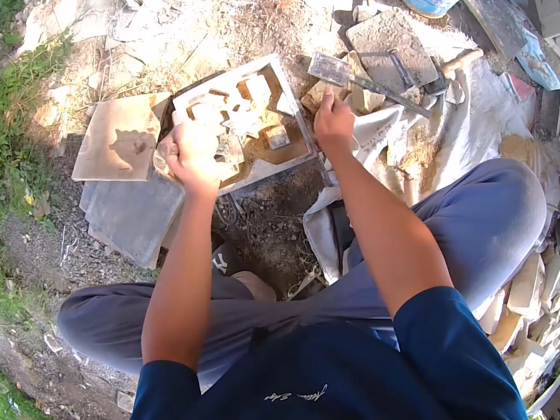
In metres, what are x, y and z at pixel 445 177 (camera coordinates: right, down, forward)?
(0.440, -0.085, 0.600)

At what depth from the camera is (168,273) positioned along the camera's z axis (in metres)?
0.33

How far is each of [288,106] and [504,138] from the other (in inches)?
27.28

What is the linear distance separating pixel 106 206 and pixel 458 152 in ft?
3.13

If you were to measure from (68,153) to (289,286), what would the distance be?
80.6 centimetres

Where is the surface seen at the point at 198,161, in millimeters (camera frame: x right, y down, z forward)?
(-99, -59, 309)

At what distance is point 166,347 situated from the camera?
286 mm

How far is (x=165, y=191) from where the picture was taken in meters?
0.59

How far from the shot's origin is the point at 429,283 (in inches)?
9.74

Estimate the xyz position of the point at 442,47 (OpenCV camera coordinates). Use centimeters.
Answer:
(47.0, -45.5, 53.5)

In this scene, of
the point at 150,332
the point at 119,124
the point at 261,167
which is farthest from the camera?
the point at 119,124

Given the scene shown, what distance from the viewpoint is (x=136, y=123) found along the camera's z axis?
0.57 metres

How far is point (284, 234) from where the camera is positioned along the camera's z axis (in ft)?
2.21

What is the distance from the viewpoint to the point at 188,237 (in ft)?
1.10

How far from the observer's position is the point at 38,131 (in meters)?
0.59

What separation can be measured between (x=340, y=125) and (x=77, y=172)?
0.62m

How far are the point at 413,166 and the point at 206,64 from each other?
60.2 cm

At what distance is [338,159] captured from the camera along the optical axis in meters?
0.42

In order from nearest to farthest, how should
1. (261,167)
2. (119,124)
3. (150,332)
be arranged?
1. (150,332)
2. (261,167)
3. (119,124)

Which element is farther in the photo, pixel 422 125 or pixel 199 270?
pixel 422 125

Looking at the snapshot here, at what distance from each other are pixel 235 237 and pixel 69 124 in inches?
25.71

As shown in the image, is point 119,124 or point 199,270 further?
point 119,124

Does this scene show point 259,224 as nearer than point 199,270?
No
